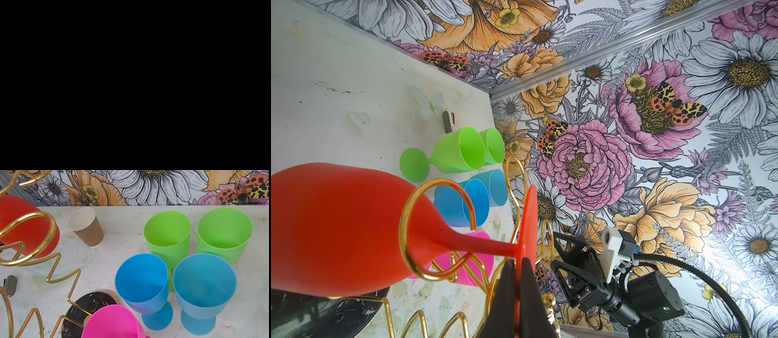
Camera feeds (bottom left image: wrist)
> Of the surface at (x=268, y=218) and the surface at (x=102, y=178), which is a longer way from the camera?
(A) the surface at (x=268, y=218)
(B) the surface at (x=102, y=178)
B
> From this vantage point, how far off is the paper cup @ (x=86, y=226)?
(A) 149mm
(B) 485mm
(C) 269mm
B
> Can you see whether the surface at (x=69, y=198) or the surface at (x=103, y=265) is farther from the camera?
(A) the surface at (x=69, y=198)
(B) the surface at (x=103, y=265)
A
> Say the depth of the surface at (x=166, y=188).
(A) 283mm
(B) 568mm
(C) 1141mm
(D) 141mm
B
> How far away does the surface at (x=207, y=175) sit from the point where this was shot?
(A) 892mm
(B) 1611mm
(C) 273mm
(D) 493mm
D
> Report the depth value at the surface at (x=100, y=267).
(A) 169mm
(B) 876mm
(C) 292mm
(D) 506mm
D
